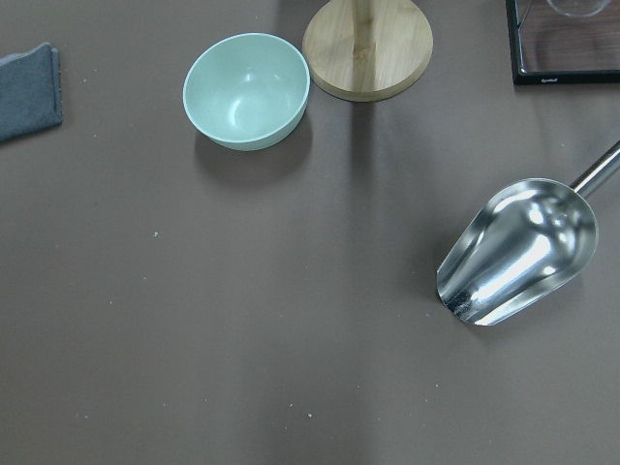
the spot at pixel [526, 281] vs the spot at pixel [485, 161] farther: the spot at pixel [485, 161]
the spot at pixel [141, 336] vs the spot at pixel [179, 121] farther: the spot at pixel [179, 121]
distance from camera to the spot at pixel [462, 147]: 471 millimetres
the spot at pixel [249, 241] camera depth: 470 millimetres
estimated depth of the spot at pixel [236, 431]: 414 millimetres
